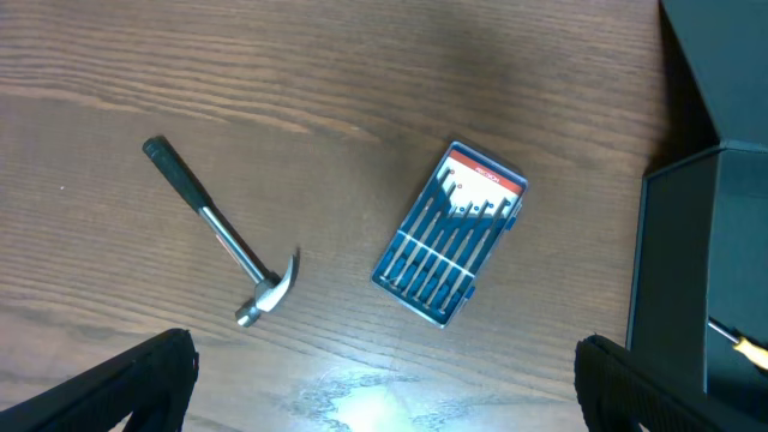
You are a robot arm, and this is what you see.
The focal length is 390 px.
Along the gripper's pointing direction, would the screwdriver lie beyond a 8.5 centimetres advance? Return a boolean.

true

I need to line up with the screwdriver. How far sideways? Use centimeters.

right: 25.7 centimetres

